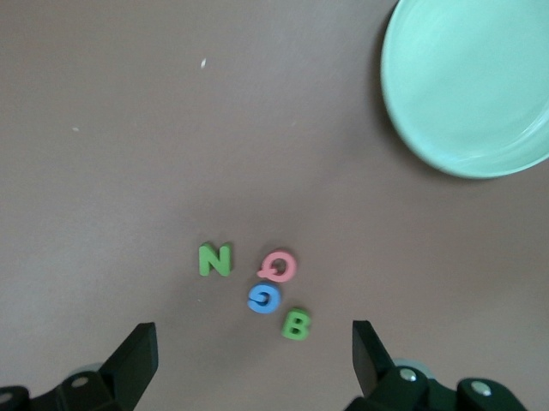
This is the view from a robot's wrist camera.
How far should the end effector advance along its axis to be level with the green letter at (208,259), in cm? Approximately 16.6 cm
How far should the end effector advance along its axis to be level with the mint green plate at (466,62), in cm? Approximately 15.2 cm
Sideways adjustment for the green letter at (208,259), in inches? Left 2.1 in
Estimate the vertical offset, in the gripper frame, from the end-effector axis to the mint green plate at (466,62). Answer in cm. Up 17.4 cm
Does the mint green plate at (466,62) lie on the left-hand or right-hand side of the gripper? Right
